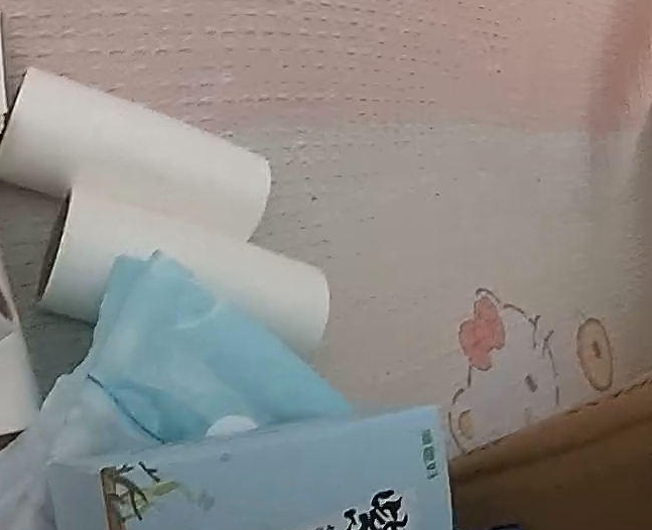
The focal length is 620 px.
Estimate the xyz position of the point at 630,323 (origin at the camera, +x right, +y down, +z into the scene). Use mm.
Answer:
(262, 34, 482)

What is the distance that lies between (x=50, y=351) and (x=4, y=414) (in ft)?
0.154

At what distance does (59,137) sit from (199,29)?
0.319 ft

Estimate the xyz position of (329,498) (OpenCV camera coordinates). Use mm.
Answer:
(2, 53, 136)

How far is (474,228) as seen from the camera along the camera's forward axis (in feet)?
1.291

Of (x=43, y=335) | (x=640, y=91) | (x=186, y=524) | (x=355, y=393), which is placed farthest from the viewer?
(x=640, y=91)

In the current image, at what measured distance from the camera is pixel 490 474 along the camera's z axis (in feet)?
0.846

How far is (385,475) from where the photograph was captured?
0.490 ft

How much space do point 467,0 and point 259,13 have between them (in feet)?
0.490

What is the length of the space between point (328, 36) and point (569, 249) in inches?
10.34

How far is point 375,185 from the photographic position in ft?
1.131

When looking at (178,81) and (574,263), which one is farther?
(574,263)

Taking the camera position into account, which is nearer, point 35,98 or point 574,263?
point 35,98

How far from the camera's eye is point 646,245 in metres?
0.472

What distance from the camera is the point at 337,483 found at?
139 millimetres

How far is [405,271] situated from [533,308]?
0.424 ft

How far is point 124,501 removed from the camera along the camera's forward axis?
0.349ft

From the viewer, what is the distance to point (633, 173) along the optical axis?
473 mm

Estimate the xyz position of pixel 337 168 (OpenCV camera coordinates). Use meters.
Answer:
(0.007, -0.051, 0.330)

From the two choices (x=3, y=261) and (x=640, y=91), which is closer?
(x=3, y=261)

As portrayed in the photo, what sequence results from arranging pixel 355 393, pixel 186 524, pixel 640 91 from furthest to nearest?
pixel 640 91
pixel 355 393
pixel 186 524

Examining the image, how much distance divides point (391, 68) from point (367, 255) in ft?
0.376

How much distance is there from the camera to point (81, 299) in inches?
7.65
